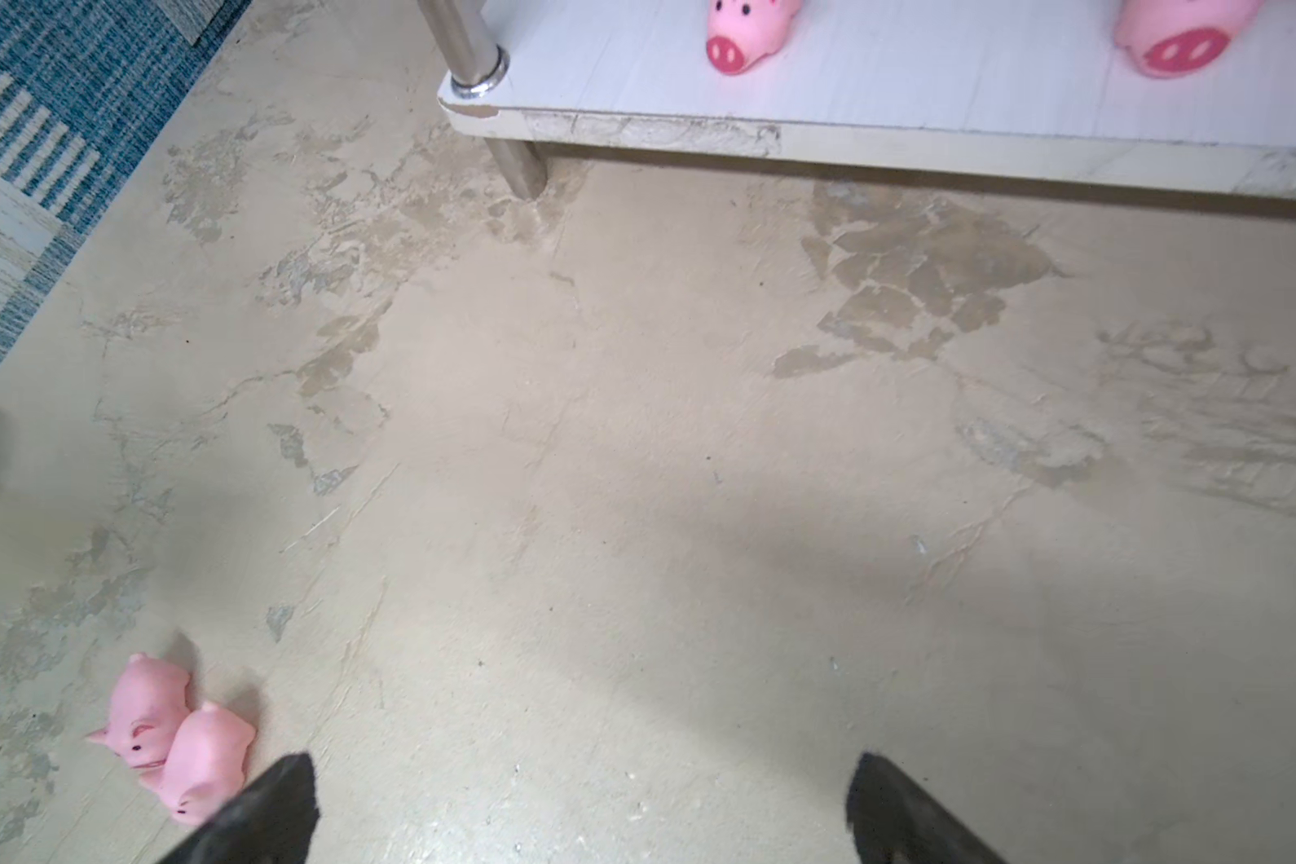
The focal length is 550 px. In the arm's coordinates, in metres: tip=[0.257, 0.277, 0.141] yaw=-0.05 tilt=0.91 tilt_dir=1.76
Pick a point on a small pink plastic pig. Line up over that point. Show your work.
Small pink plastic pig: at (198, 779)
Spot straight below the gripper: (678, 762)
Gap right in the image ≈ -0.203 m
Gap up in the image ≈ -0.006 m
Image right, in the arm's axes = (cos(yaw), sin(yaw)) = (cos(-0.05), sin(-0.05)) = (0.999, -0.050)
Image up, in the arm's axes = (-sin(yaw), cos(yaw)) = (0.050, 0.999)
Move = gap right × image right + gap up × image up = -0.203 × (0.999, -0.050) + (-0.006) × (0.050, 0.999) = (-0.203, 0.004) m
New position = tip + move = (0.257, 0.277) + (-0.203, 0.004) = (0.054, 0.281) m
Distance to move = √((-0.203)² + 0.004²) = 0.203 m
Already lined up (within 0.02 m)? 0.203 ≥ 0.02, so no
